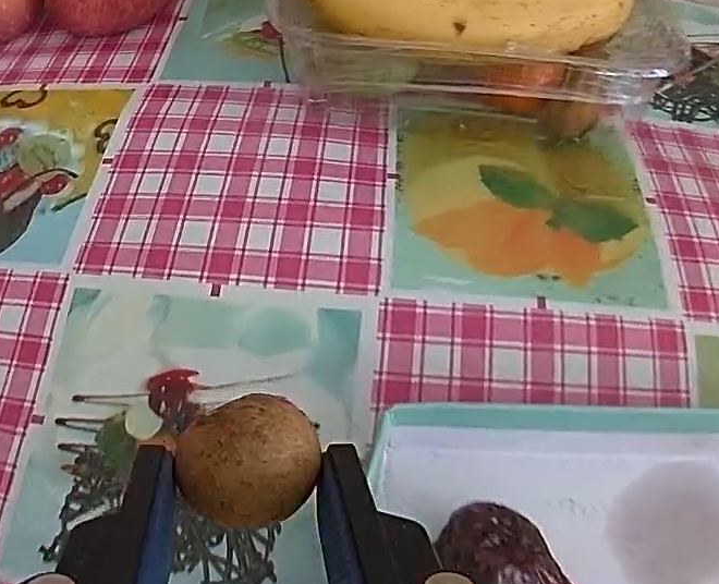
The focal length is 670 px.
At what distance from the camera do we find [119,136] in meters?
0.296

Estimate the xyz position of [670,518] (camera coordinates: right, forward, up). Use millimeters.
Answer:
(112, 209, -77)

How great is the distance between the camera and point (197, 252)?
0.259 meters

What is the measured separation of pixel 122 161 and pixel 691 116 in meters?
0.295

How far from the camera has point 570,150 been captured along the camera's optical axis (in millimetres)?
299

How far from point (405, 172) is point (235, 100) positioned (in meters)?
0.095

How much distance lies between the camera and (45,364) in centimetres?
23.5

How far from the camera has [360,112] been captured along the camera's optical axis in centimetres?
31.2

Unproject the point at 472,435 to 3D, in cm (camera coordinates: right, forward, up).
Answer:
(3.8, 21.3, -4.6)

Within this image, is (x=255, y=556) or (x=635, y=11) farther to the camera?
(x=635, y=11)

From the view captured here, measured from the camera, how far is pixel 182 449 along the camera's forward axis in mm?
114

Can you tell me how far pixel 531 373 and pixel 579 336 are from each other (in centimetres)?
2.4

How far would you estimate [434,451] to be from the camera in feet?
0.717

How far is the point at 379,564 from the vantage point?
0.088m

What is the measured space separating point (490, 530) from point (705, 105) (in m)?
0.276

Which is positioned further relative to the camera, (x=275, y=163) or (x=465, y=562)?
(x=275, y=163)

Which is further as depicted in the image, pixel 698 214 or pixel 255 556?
pixel 698 214
